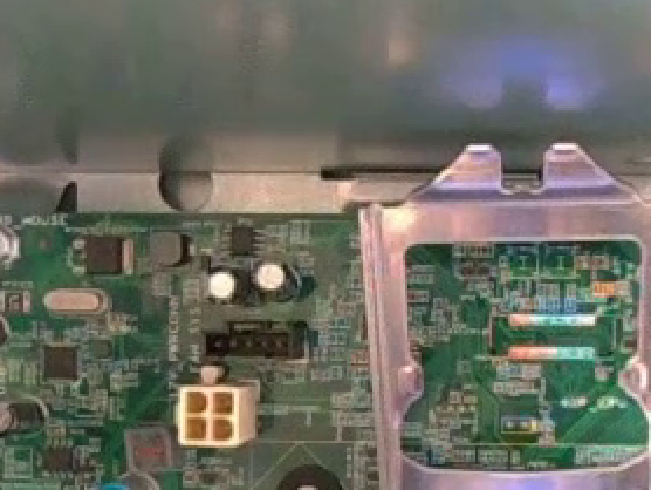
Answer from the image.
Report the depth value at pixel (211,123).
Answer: 13.8 centimetres or so.
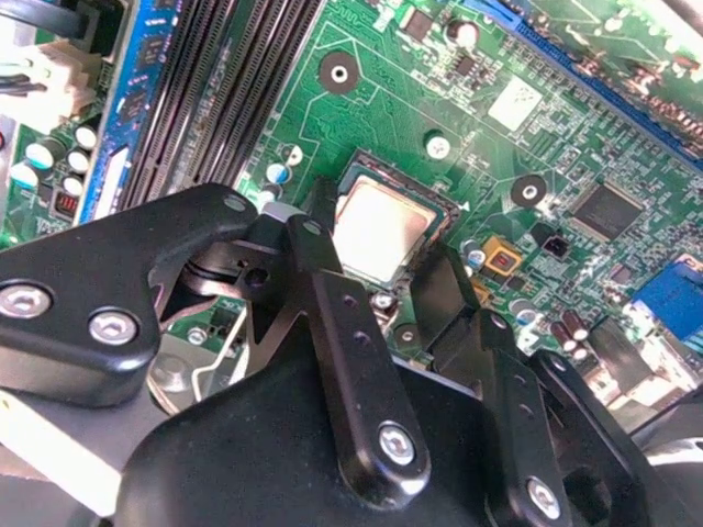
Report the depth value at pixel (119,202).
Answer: 14.2 centimetres or so.
